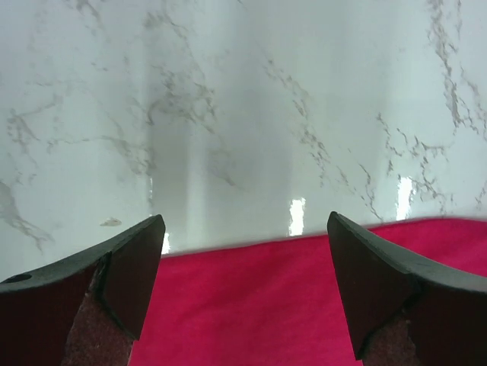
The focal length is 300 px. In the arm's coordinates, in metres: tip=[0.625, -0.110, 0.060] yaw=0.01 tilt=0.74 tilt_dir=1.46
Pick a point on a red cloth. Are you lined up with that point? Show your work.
Red cloth: pixel (243, 306)
Going straight down, the gripper lands at: (238, 205)
Offset right in the image ≈ 0.003 m
Offset up in the image ≈ -0.069 m
Image right, in the arm's axes = (cos(yaw), sin(yaw)) = (cos(0.01), sin(0.01)) = (1.000, 0.010)
Image up, in the arm's axes = (-sin(yaw), cos(yaw)) = (-0.010, 1.000)
Move = offset right × image right + offset up × image up = 0.003 × (1.000, 0.010) + (-0.069) × (-0.010, 1.000) = (0.004, -0.069) m
Target = tip + move = (0.625, -0.110) + (0.004, -0.069) = (0.629, -0.179) m
Length of the move = √(0.004² + (-0.069)²) = 0.069 m
Lined up (within 0.02 m)? 0.069 ≥ 0.02, so no
